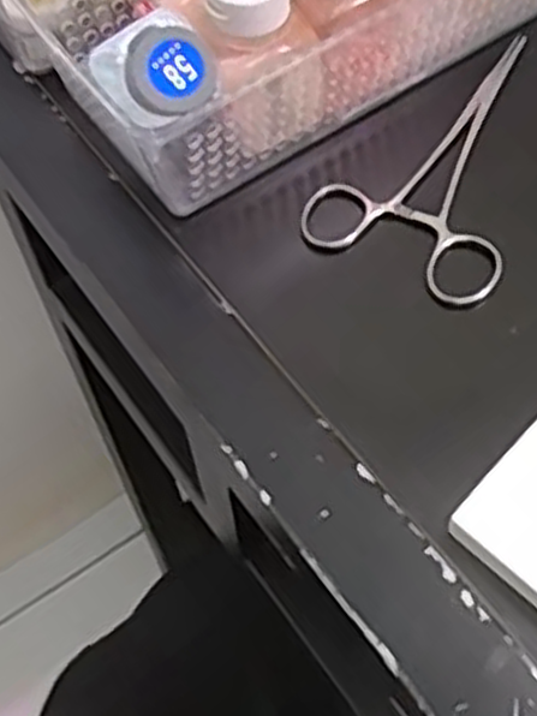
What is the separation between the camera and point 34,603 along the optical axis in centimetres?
102.8

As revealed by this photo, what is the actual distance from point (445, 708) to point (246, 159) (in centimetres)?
20.1

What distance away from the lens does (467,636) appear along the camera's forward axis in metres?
0.275

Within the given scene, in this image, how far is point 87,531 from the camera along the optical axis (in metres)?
1.041

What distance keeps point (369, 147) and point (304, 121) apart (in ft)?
0.129

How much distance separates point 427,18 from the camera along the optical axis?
0.346 m

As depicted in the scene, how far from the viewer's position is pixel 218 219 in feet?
1.206

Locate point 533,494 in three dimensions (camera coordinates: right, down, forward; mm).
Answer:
(82, 41, 290)

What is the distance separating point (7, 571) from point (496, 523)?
0.838m

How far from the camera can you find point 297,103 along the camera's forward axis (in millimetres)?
345

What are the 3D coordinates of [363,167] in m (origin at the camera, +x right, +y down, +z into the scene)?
(0.041, -0.082, 0.388)

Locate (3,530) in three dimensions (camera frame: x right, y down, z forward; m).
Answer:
(-0.253, 0.161, 0.936)

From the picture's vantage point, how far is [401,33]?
344 millimetres

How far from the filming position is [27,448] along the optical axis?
0.823m

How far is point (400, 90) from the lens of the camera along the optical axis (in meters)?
0.384
